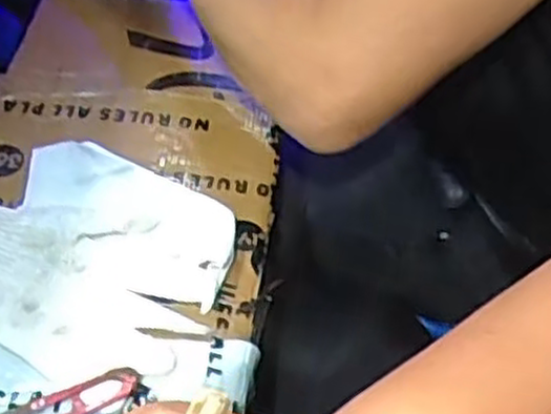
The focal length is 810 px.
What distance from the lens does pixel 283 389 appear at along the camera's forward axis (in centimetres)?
59.9

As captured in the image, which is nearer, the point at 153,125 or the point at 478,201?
the point at 153,125

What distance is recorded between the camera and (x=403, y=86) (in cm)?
54.7

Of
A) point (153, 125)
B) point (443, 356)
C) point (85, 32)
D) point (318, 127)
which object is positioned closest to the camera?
point (443, 356)

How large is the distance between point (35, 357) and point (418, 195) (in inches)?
15.32

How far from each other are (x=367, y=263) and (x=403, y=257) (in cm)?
3.5

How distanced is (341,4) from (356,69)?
43 millimetres

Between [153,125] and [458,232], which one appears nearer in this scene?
[153,125]

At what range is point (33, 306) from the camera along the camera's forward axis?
54.5cm

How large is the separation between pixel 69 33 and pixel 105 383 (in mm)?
363

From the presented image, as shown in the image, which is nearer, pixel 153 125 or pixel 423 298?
pixel 153 125

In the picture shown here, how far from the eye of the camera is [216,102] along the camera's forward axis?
2.285 feet

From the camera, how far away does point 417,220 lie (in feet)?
2.53

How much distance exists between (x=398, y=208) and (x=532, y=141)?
0.14m

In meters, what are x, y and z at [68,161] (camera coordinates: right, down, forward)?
(-0.158, -0.035, 0.618)

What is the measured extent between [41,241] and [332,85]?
230 millimetres

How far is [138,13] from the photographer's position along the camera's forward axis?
2.522 ft

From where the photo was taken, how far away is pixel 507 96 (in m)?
0.65

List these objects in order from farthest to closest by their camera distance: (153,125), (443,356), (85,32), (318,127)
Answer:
1. (85,32)
2. (153,125)
3. (318,127)
4. (443,356)

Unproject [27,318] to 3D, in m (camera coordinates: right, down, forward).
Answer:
(-0.166, 0.075, 0.539)

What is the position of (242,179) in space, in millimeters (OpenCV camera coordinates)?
(-26, -22, 651)

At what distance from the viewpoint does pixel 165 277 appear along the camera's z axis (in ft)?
1.86

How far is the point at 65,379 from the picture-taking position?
0.52 meters
